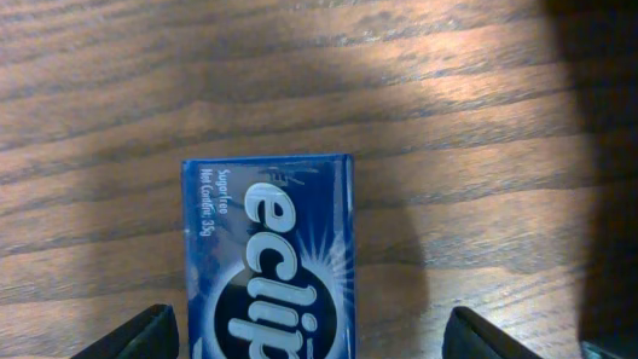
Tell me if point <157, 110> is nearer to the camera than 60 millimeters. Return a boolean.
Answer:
false
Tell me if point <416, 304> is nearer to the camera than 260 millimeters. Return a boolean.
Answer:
true
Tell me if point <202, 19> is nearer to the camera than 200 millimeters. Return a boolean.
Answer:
true
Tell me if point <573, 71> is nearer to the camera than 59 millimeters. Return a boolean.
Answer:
false
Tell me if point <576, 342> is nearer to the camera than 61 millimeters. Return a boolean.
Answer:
false
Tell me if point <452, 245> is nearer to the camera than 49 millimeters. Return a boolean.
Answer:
false
